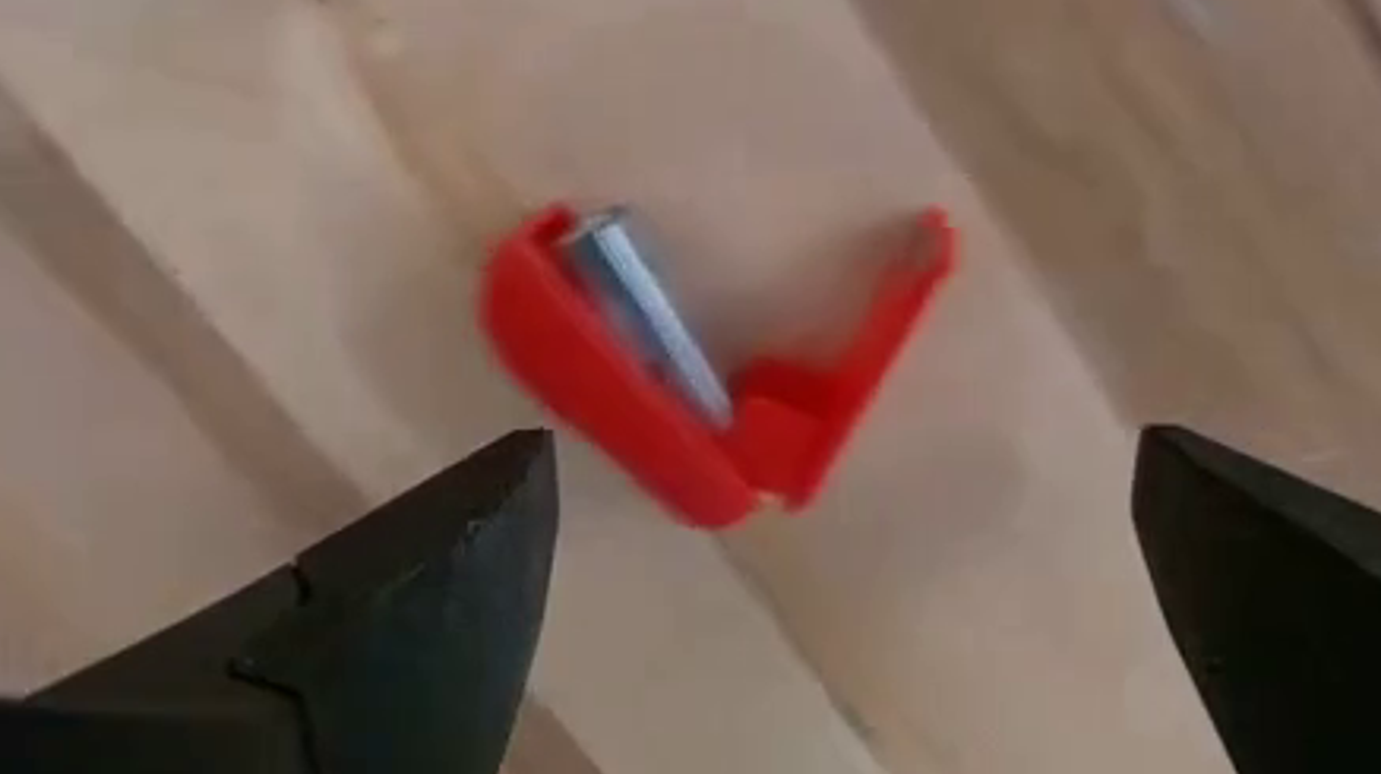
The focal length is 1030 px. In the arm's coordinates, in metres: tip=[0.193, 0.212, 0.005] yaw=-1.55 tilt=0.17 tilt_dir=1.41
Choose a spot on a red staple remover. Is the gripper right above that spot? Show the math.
Red staple remover: at (715, 462)
Spot straight below the gripper: (861, 460)
Error right in the image ≈ -0.015 m
Error up in the image ≈ -0.001 m
Image right, in the arm's axes = (cos(yaw), sin(yaw)) = (cos(-1.55), sin(-1.55)) = (0.021, -1.000)
Image up, in the arm's axes = (-sin(yaw), cos(yaw)) = (1.000, 0.021)
Move = error right × image right + error up × image up = -0.015 × (0.021, -1.000) + (-0.001) × (1.000, 0.021) = (-0.001, 0.015) m
New position = tip + move = (0.193, 0.212) + (-0.001, 0.015) = (0.192, 0.227) m
Distance to move = √((-0.001)² + 0.015²) = 0.015 m
Lined up (within 0.02 m)? 0.015 < 0.02, so yes
